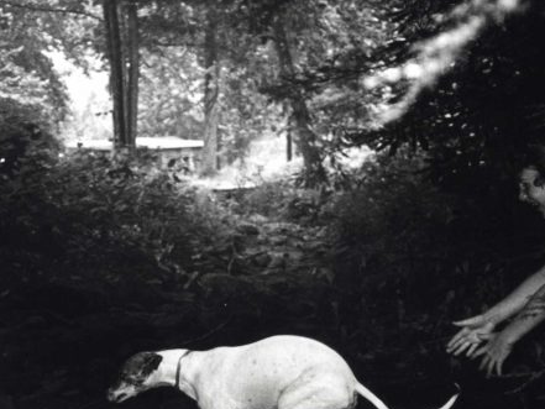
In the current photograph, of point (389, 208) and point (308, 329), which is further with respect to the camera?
point (389, 208)

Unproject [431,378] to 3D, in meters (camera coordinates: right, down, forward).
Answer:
(0.52, 0.58, 2.85)

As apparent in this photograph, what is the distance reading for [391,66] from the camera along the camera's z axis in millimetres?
3254

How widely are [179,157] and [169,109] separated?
0.26 metres

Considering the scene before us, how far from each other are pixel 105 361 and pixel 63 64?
1409mm

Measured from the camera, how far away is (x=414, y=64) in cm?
309

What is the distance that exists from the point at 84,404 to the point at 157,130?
1.48 m

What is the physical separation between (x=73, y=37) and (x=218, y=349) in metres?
1.64

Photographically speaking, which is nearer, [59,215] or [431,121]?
[431,121]

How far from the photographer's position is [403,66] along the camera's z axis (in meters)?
3.16

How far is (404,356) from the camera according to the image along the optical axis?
9.74ft

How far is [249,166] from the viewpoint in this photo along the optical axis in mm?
4174

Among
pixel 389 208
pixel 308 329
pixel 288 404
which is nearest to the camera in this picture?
pixel 288 404

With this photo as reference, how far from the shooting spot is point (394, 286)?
11.0 feet

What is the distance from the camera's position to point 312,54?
3.56 m

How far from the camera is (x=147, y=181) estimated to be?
13.2 feet

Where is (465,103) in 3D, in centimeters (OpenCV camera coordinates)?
(66, -35, 306)

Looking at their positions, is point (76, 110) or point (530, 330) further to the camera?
point (76, 110)

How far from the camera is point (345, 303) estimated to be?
10.9 feet

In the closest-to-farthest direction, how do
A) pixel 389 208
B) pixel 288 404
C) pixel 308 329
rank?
pixel 288 404
pixel 308 329
pixel 389 208

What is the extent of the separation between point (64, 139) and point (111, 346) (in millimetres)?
1304

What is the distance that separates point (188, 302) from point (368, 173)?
117 cm

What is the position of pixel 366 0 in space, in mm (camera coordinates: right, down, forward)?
(367, -817, 3498)
